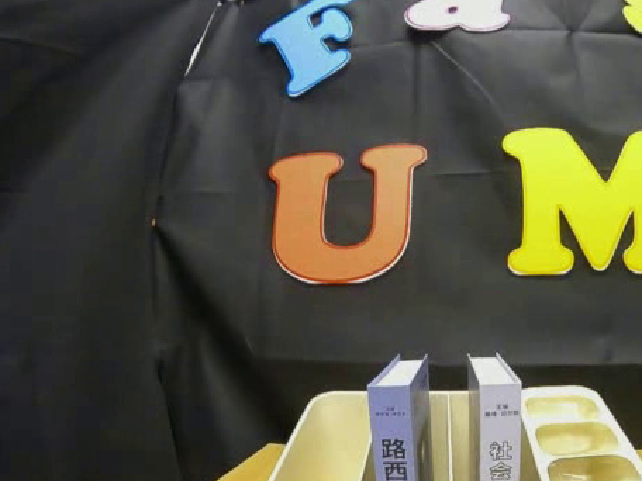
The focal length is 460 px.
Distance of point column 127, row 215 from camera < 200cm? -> Yep
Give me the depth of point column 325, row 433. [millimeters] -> 485mm
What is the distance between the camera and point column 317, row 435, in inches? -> 18.8in
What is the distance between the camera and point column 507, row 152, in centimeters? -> 72.5cm
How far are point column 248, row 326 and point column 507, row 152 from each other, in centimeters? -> 58.9cm
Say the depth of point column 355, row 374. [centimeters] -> 73.1cm
